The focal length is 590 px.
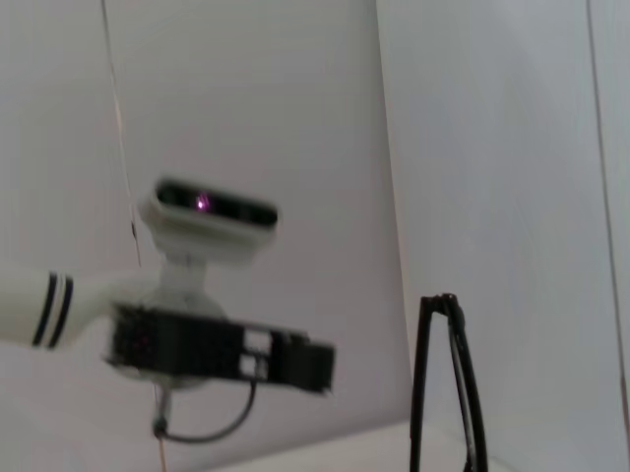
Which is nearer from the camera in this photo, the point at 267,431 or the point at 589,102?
the point at 589,102

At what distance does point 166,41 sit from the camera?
73.9 cm

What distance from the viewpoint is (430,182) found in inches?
30.73

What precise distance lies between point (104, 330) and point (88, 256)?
0.095 meters

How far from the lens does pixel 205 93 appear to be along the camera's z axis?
760 millimetres

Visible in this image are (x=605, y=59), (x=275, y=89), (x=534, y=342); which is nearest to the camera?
(x=605, y=59)

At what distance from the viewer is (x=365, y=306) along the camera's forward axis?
0.861 m

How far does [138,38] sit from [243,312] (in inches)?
14.47

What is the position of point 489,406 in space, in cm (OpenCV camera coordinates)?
(20.3, 20.4, 72.4)

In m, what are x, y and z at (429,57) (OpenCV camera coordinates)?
(0.135, -0.225, 0.748)

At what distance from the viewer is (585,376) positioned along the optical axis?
573mm

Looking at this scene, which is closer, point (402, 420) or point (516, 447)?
point (516, 447)

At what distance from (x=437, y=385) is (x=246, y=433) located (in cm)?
27.0

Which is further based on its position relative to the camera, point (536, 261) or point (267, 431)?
point (267, 431)

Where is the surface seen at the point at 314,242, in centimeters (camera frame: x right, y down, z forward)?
(-1.0, 0.7, 82.7)

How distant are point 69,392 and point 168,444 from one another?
5.62 inches

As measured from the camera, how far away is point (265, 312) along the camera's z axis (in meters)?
0.810

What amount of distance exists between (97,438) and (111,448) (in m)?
0.023

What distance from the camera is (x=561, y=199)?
57.4cm

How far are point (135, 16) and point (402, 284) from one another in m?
0.505

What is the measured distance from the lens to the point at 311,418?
844mm

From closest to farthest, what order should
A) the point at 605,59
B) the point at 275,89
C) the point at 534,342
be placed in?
1. the point at 605,59
2. the point at 534,342
3. the point at 275,89

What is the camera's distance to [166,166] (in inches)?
29.54
